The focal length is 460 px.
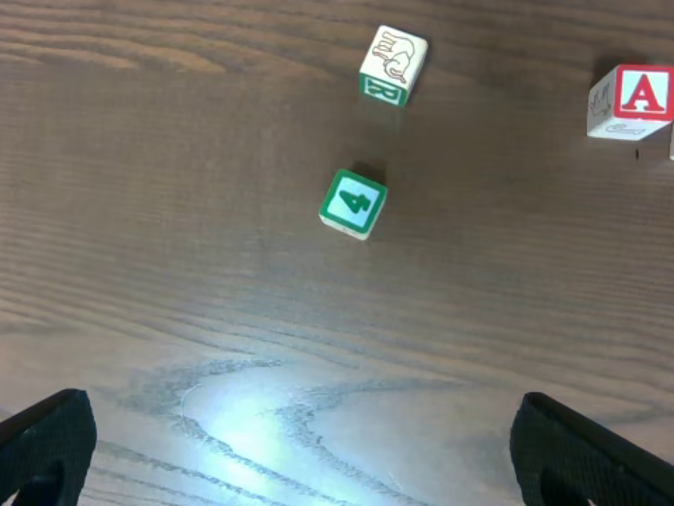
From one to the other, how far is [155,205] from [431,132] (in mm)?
183

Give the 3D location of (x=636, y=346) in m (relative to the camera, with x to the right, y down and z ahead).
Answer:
(0.169, 0.053, 0.272)

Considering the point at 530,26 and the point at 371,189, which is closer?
the point at 371,189

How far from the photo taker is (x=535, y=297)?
277mm

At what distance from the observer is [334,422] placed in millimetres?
276

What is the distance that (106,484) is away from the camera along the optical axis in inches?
10.99

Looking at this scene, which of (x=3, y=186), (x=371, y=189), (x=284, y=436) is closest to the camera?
(x=371, y=189)

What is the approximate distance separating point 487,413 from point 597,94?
0.194m

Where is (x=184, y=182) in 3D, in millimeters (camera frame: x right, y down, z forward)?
(-100, -47, 293)

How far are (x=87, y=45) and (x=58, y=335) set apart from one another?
201 mm

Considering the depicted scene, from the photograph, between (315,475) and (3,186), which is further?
(3,186)

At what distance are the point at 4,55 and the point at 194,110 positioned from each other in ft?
0.499

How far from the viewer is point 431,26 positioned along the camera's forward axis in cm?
29.3

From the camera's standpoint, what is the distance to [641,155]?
0.920 ft

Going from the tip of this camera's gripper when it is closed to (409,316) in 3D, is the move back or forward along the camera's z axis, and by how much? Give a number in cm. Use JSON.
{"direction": "forward", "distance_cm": 18.5}

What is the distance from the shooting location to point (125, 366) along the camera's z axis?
28.5 cm

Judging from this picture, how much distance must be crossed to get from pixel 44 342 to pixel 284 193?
19.0 centimetres

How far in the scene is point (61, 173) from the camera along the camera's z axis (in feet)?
0.976

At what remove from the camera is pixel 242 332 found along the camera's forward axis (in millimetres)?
283

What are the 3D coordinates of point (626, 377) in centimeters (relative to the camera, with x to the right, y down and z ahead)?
(16.3, 7.1, 27.1)

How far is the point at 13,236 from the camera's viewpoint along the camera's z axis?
0.296 meters

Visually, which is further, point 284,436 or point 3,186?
point 3,186

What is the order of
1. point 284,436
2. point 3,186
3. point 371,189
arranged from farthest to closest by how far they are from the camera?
point 3,186 → point 284,436 → point 371,189

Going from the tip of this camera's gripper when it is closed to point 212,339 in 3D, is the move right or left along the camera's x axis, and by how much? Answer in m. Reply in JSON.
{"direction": "left", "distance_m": 0.070}

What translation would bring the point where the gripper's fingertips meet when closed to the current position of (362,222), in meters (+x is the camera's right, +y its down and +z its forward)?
(0.023, -0.050, 0.160)

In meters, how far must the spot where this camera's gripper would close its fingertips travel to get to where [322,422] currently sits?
0.194
